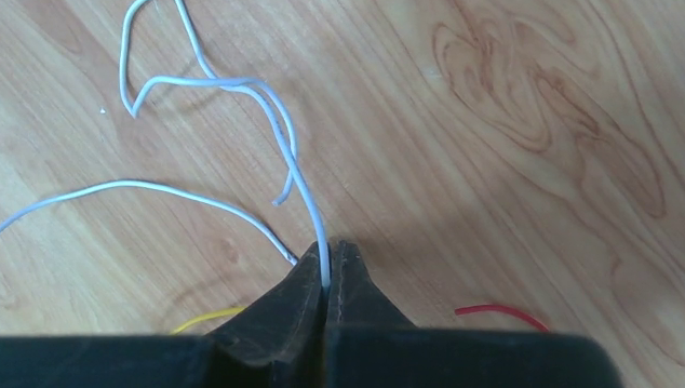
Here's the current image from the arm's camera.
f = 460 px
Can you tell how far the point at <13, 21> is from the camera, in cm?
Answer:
15.6 cm
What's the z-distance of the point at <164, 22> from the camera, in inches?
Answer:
5.7 in
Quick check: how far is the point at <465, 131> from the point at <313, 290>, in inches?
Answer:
2.6 in
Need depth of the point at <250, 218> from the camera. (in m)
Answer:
0.156 m
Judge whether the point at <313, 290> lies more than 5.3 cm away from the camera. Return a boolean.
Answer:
True
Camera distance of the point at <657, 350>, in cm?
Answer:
13.9 cm
